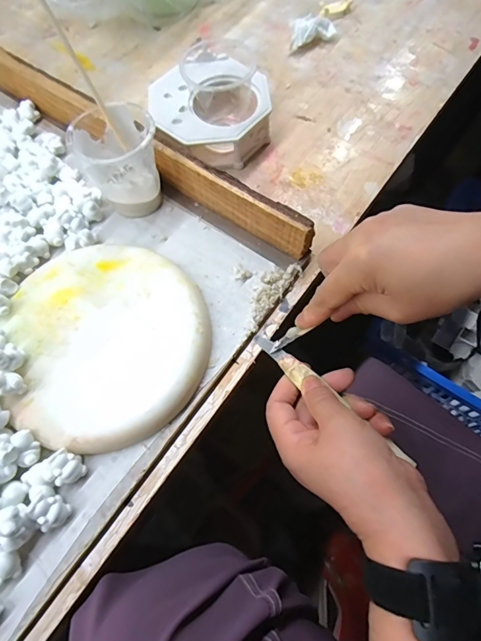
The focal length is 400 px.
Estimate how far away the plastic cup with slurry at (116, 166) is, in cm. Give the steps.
Opposite edges: (126, 103), (126, 217)
Real size ≈ 9.7 cm
Apparent size = 217 - 103 = 114 px
Distance from the camera = focal length · real size / apparent size = 400 · 9.7 / 114 = 34.0 cm
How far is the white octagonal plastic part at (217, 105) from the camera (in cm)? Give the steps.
Opposite edges: (216, 40), (216, 168)
Real size ≈ 12.9 cm
Apparent size = 168 - 40 = 128 px
Distance from the camera = focal length · real size / apparent size = 400 · 12.9 / 128 = 40.3 cm
